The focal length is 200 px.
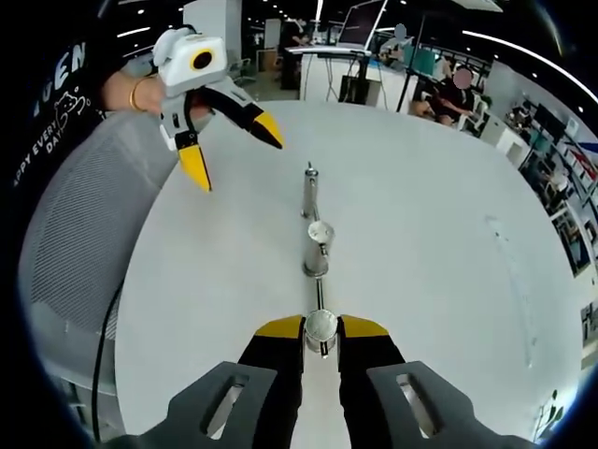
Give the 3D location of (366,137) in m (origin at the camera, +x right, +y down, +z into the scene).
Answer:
(0.116, -0.189, 0.373)

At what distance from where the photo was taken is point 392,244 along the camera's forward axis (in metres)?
0.222

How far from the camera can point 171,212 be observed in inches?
8.97

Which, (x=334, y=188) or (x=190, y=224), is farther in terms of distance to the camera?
(x=334, y=188)

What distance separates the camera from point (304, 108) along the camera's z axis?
0.455m

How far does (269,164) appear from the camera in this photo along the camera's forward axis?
0.969 feet

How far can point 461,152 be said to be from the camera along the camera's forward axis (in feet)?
1.362

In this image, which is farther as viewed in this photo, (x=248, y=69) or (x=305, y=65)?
(x=248, y=69)

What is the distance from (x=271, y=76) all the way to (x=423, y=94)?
3.415 m

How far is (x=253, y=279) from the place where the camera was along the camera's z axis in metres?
0.187

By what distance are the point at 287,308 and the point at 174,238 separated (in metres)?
0.164

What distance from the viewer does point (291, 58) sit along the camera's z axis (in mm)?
2464

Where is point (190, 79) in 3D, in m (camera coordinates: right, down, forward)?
(-0.130, -0.159, 0.137)

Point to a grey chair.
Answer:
(84, 253)

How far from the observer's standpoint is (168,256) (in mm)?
190

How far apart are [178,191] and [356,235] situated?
10.46 inches

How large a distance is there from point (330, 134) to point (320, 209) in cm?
20.7

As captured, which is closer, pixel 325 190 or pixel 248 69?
pixel 325 190
